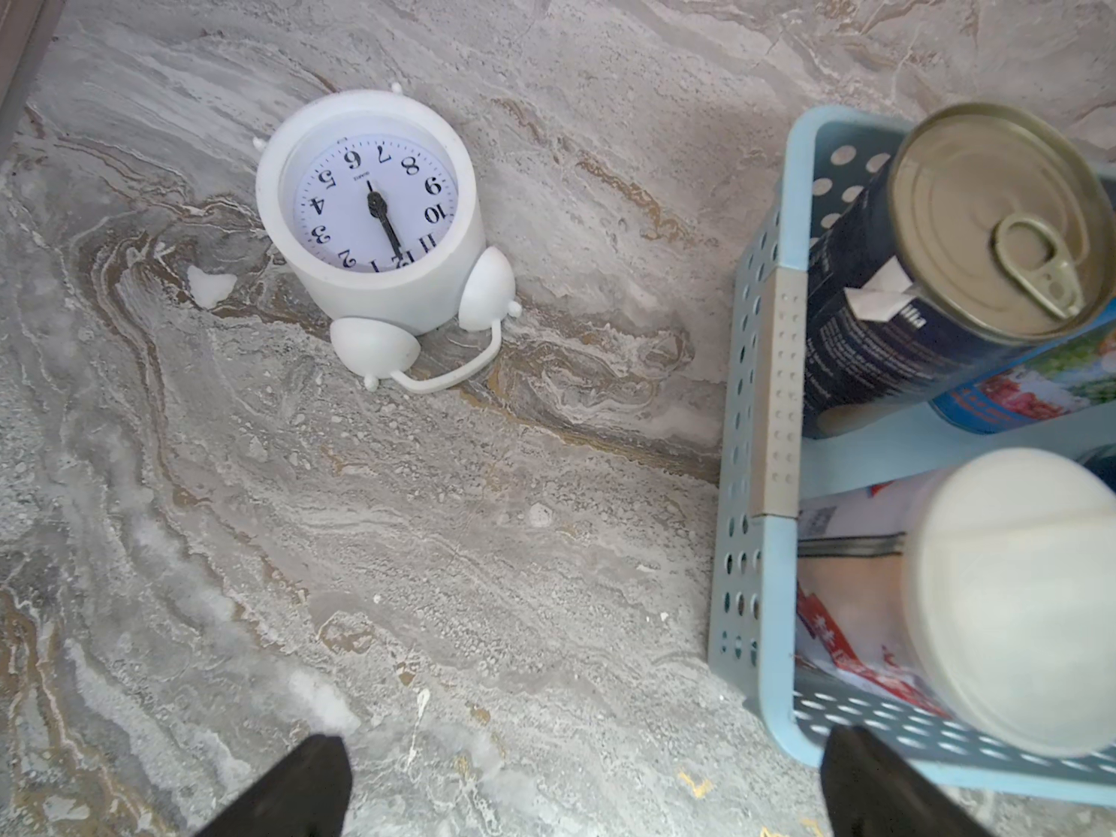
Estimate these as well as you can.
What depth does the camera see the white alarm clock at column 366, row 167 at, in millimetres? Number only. 218
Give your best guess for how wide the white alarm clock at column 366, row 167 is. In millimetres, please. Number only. 77
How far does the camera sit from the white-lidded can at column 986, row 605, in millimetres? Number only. 114
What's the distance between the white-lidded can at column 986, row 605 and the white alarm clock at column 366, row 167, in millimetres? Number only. 260
